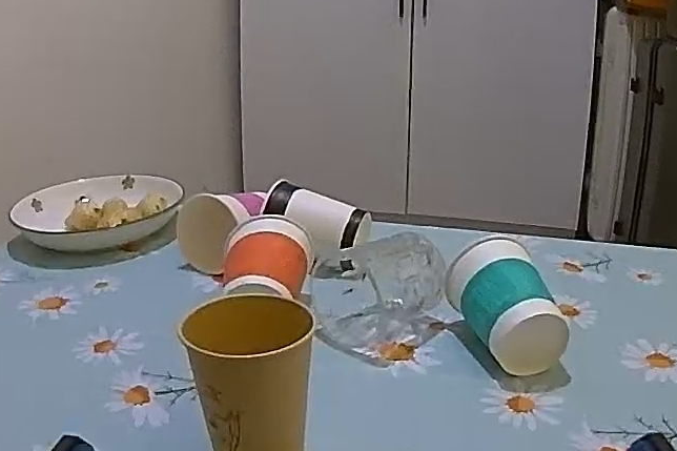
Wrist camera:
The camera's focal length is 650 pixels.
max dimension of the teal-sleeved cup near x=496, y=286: 108 mm
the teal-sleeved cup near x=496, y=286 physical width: 62 mm
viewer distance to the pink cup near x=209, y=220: 581 mm
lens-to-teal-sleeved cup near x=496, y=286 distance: 449 mm
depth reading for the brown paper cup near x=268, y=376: 308 mm
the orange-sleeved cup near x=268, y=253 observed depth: 488 mm
